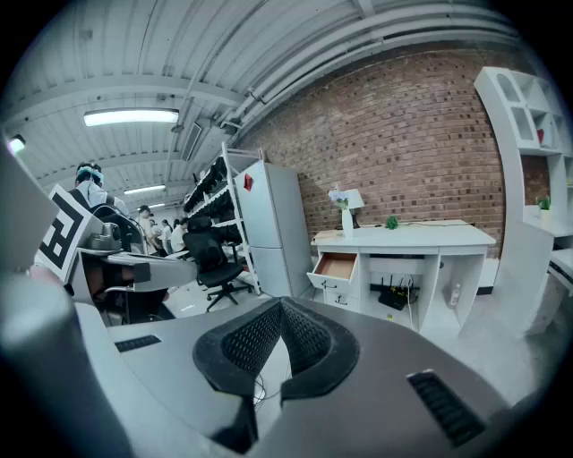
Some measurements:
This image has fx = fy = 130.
> How far away from the viewer does the surface at (331,151) sit (feet)?
4.3 ft
> How far is the surface at (196,124) from where the picture was taken (feet)?
5.2 ft
> Taking depth into account, what's the distance between the surface at (209,224) and the surface at (249,261) (feet)?
2.7 ft
> What's the camera depth reading for the surface at (395,179) (feet)?
3.3 ft
> Quick check: how far is the surface at (196,124) from the surface at (312,169) (feet)?
6.4 ft
> Next, the distance between the surface at (339,204) and the surface at (331,151). In feet, please.
2.6 ft
> Quick one: the surface at (209,224) nearer the lens than the surface at (339,204)?
Nope
